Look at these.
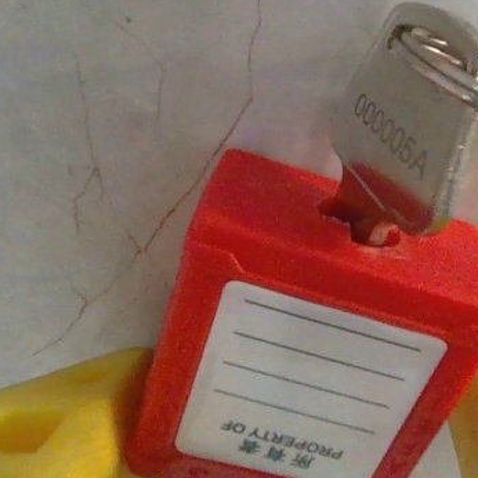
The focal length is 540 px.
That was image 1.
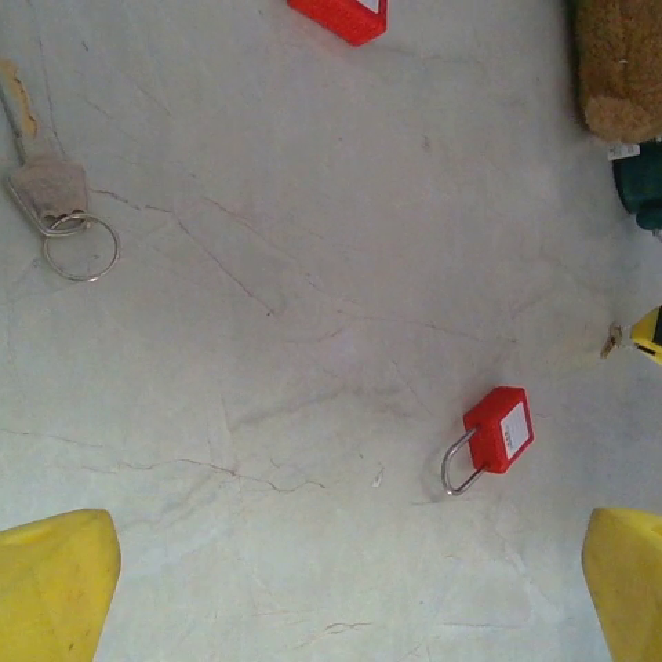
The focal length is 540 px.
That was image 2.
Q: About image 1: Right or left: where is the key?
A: right
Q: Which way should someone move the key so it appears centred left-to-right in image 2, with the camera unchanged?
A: right
